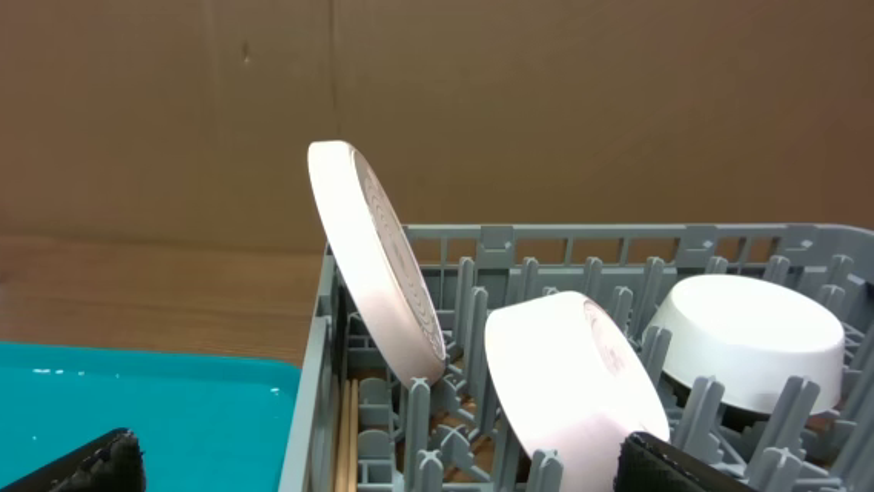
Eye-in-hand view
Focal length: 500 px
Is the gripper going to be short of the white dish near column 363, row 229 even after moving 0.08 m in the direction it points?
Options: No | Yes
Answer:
Yes
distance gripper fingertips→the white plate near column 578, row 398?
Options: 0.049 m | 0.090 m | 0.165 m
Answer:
0.165 m
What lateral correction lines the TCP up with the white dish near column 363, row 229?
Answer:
0.009 m left
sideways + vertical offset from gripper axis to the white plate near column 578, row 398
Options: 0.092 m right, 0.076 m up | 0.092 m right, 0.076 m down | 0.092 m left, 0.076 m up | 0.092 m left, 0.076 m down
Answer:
0.092 m right, 0.076 m down
